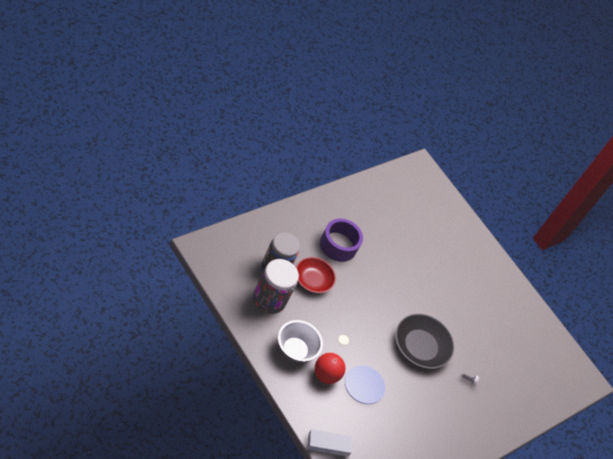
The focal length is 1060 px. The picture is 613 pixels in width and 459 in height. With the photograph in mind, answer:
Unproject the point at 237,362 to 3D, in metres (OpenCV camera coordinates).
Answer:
(-0.212, 0.409, 3.251)

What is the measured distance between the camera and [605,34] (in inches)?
187.81

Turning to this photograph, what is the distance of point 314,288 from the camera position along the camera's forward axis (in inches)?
97.16

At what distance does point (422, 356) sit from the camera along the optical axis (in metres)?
2.44

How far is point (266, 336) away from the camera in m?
2.36

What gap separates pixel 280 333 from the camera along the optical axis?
7.619ft

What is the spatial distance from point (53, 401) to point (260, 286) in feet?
3.19

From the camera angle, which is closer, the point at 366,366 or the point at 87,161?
the point at 366,366

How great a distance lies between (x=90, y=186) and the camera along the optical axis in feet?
11.42

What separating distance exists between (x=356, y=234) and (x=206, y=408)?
2.885 ft

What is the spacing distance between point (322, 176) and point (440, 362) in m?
1.48

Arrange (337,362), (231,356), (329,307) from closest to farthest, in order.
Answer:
(337,362)
(329,307)
(231,356)

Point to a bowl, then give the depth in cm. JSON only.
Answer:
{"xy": [299, 341], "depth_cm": 237.1}

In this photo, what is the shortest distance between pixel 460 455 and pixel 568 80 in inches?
101.30

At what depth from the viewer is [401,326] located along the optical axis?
2455mm

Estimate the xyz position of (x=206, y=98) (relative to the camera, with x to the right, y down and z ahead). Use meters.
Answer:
(-0.362, -0.476, 3.854)

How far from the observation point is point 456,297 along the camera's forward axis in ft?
8.45

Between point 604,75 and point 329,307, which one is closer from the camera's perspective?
point 329,307
